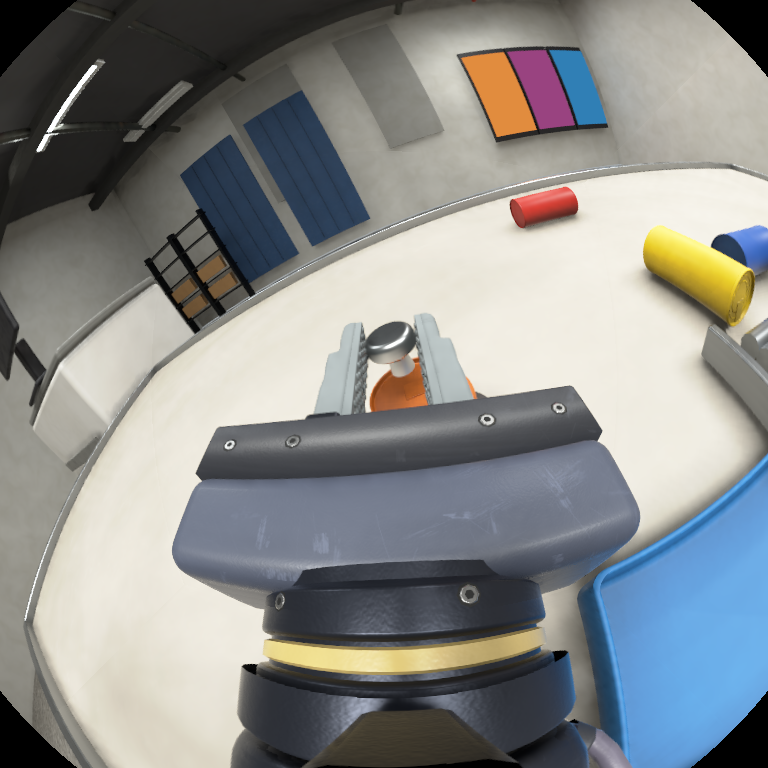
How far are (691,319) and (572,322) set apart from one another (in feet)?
0.44

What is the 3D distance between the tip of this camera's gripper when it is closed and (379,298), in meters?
0.33

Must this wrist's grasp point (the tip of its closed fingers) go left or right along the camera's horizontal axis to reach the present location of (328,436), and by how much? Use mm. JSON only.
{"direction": "left", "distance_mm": 18}

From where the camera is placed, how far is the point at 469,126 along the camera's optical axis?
4.29 m

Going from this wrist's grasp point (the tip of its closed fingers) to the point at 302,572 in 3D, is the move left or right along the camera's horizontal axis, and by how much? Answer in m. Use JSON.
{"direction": "left", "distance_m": 0.019}

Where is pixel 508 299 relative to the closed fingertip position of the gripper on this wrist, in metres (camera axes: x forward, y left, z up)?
(0.156, -0.143, 0.071)

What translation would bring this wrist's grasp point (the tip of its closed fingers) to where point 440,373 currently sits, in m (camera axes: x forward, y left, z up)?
(-0.053, -0.017, -0.024)

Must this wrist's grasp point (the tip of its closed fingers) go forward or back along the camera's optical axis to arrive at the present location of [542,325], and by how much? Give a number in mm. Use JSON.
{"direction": "forward", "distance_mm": 99}

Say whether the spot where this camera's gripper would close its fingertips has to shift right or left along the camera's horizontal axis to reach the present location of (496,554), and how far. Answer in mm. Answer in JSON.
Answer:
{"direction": "right", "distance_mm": 16}

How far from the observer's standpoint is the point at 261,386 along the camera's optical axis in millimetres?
422

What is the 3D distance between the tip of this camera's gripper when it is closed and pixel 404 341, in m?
0.02

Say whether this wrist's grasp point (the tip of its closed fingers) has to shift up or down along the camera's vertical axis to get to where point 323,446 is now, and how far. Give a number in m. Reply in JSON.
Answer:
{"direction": "down", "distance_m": 0.043}

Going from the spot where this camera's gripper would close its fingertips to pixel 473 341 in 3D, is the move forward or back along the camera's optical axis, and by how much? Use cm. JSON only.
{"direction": "forward", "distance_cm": 12.7}

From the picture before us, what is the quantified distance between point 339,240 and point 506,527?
6759mm

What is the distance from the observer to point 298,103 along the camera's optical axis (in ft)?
12.43

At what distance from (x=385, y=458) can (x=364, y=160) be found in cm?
660.1

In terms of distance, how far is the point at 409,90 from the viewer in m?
3.78

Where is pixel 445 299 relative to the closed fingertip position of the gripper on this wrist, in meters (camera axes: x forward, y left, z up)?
(0.216, -0.078, 0.085)

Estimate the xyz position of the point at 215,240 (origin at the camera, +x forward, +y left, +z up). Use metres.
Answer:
(4.690, 3.306, 2.815)

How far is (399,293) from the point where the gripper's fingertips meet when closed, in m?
0.32
